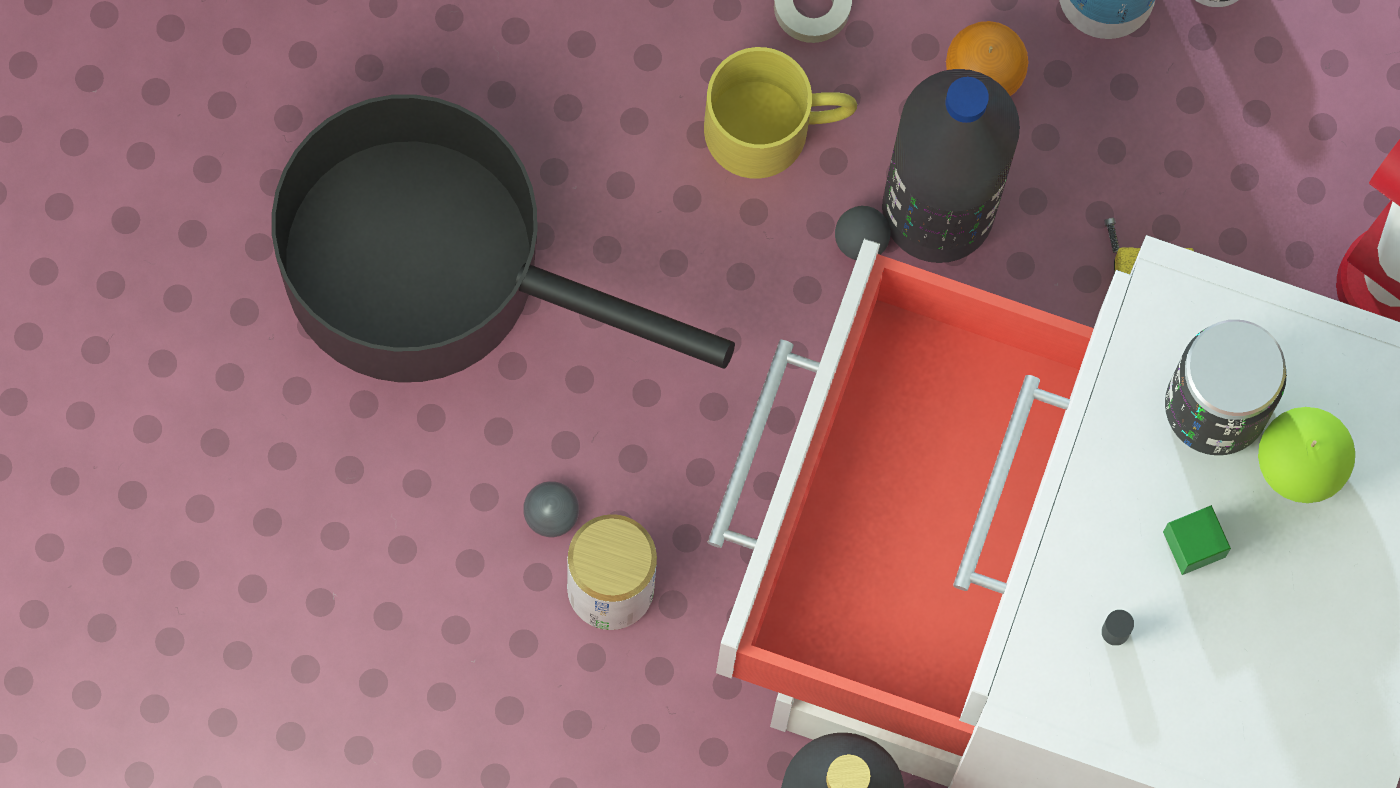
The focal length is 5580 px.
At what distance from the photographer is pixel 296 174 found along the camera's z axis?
166.71 inches

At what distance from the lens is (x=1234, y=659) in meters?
3.80

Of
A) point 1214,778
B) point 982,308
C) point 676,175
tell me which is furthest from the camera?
point 676,175

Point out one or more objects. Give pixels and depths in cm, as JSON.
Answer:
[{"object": "ball", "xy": [551, 509], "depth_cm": 421.7}, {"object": "pot", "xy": [426, 244], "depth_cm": 430.0}]

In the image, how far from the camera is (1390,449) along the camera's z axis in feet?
12.58

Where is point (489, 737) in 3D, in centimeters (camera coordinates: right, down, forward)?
(-15.9, 26.0, 421.9)

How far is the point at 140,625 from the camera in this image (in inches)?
166.60

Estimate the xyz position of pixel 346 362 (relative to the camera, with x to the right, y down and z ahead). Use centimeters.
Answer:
(-27.0, -2.4, 426.3)

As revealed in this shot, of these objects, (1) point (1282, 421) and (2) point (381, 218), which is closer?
(1) point (1282, 421)

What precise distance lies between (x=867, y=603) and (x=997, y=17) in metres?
0.54

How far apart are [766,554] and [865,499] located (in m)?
0.16

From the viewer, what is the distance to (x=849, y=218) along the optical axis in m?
4.28

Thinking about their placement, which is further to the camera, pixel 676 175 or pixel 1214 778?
pixel 676 175

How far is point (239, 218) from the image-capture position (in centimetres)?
430.5

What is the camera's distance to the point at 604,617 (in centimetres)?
418.8

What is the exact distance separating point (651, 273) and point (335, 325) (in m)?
0.25

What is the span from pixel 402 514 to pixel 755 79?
0.44 m

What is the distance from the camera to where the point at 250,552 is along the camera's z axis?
13.932 feet
